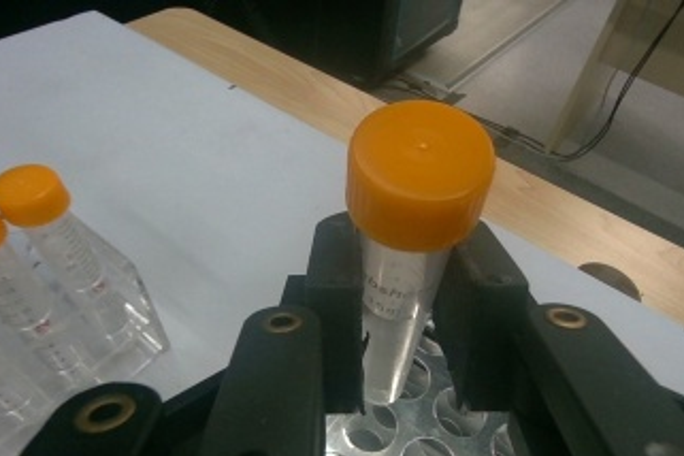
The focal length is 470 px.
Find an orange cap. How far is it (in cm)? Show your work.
Pixel: (30, 197)
Edge pixels: (12, 169), (48, 222)
Size in pixels = √((48 - 12)² + (222 - 169)²) = 64 px
Real size ≈ 2.2 cm
Depth = focal length × real size / size in pixels = 470 × 2.2 / 64 = 16.2 cm
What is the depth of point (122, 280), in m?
0.199
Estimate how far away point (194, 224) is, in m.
0.309
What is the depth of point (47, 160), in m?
0.332
